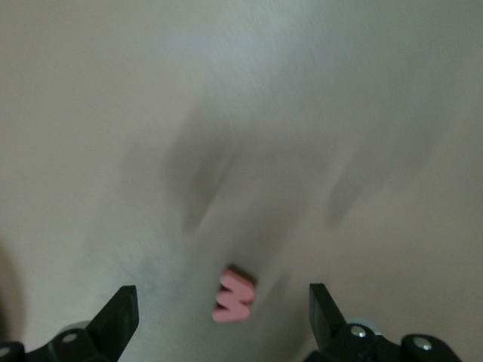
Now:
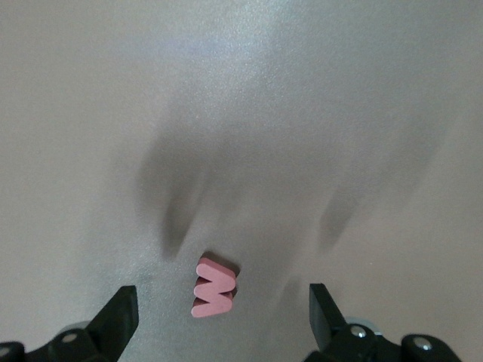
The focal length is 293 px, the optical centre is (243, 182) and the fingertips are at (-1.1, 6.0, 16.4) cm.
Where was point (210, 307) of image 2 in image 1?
[230, 313]
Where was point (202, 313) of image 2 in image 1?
[222, 318]
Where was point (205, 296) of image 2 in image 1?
[226, 303]
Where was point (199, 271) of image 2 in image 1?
[223, 280]
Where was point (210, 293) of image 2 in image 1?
[230, 301]
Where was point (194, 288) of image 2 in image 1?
[217, 294]
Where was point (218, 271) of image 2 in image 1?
[239, 283]
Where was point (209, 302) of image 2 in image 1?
[229, 308]
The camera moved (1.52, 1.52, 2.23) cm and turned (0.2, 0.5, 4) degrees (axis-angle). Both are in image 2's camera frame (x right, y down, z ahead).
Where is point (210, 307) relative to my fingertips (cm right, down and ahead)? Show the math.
In image 1: (230, 313)
Lens distortion: small
Corrected for the turn = (230, 313) rotated by (-0.2, -0.5, -4) degrees = (237, 315)
Shift in x = 237 − 210 = 27 px
Pixels from centre = 237 − 243 = -6 px
Depth = (focal length × move right − pixels from centre × move ahead) / shift = (293 × 1.52 − (-6) × 2.23) / 27 = (445.36 − (-13.38)) / 27 = 458.74 / 27 = 17.0 cm
Right of the camera = (x − centre x) × depth / focal length = (210 − 243) × 17.0 / 293 = -1.9 cm
Down from the camera = (y − centre y) × depth / focal length = (307 − 182) × 17.0 / 293 = 7.3 cm
Offset = (right, down, depth) − fingertips = (-1.9, 7.3, 17.0) − (-1.1, 6.0, 16.4) = (-0.8, 1.3, 0.6) cm
Between the fingers? maybe
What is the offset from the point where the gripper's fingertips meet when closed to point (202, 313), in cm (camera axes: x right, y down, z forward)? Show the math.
In image 1: (222, 318)
Lens distortion: small
Corrected for the turn = (222, 318) rotated by (-0.2, -0.5, -4) degrees = (229, 321)
Shift in x = 229 − 202 = 27 px
Pixels from centre = 229 − 243 = -14 px
Depth = (focal length × move right − pixels from centre × move ahead) / shift = (293 × 1.52 − (-14) × 2.23) / 27 = (445.36 − (-31.22)) / 27 = 476.58 / 27 = 17.7 cm
Right of the camera = (x − centre x) × depth / focal length = (202 − 243) × 17.7 / 293 = -2.5 cm
Down from the camera = (y − centre y) × depth / focal length = (313 − 182) × 17.7 / 293 = 7.9 cm
Offset = (right, down, depth) − fingertips = (-2.5, 7.9, 17.7) − (-1.1, 6.0, 16.4) = (-1.4, 1.9, 1.3) cm
Between the fingers? no
